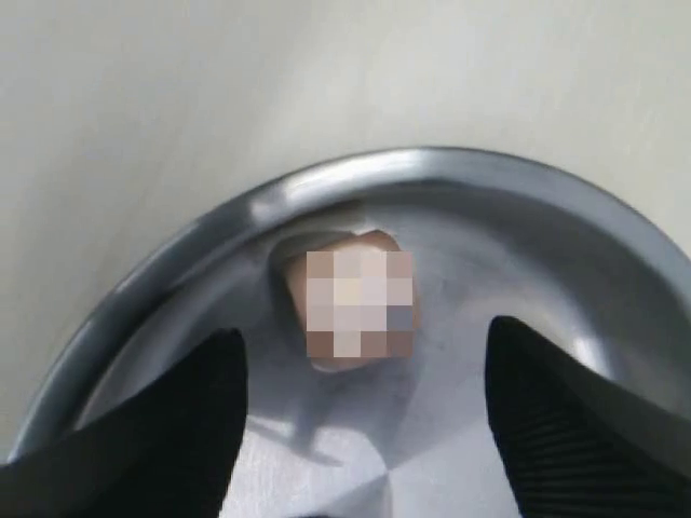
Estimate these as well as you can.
* **nearer item, pixel [180, 386] vs pixel [664, 250]:** Pixel [180, 386].
* **Distance (pixel [556, 426], pixel [533, 318]):** 8 centimetres.
* **pixel [201, 291] z-depth:** 14 centimetres.
* **pixel [537, 91] to pixel [664, 250] dist:** 6 centimetres.
* **pixel [556, 426] camera distance:** 8 centimetres.
* **viewer distance to pixel [260, 300]:** 15 centimetres.
* **pixel [537, 91] observed depth:** 17 centimetres.
* **pixel [533, 318] observed depth:** 17 centimetres.
